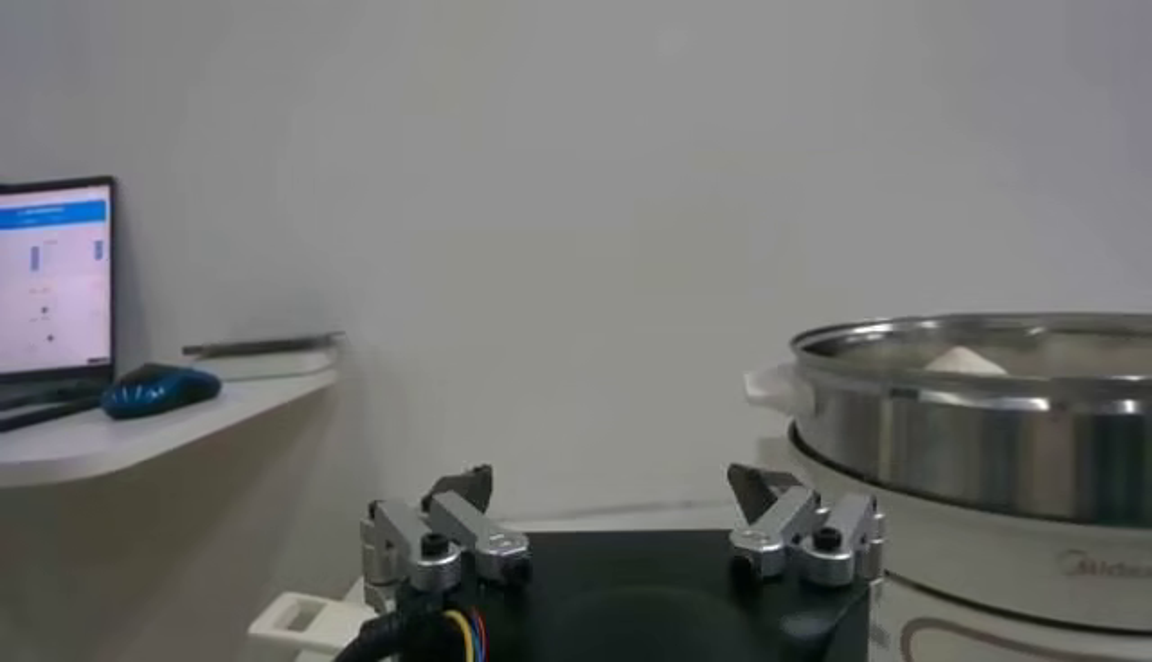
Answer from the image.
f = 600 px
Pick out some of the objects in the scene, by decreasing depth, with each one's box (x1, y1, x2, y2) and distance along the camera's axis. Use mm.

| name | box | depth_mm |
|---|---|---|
| laptop | [0, 176, 115, 432] | 692 |
| white book | [191, 347, 337, 381] | 649 |
| blue computer mouse | [101, 363, 221, 419] | 482 |
| white plastic handle | [743, 363, 815, 417] | 415 |
| white plastic handle | [248, 592, 376, 655] | 380 |
| white electric steamer pot | [745, 313, 1152, 662] | 299 |

